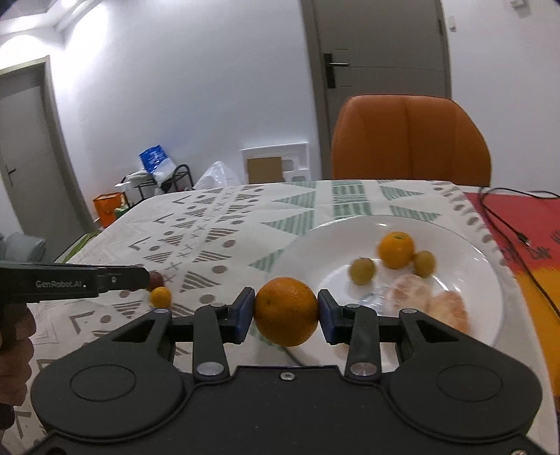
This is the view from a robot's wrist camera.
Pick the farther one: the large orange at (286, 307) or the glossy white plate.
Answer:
The glossy white plate.
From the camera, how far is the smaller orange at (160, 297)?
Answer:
24.8 centimetres.
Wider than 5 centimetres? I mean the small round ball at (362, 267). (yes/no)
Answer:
No.
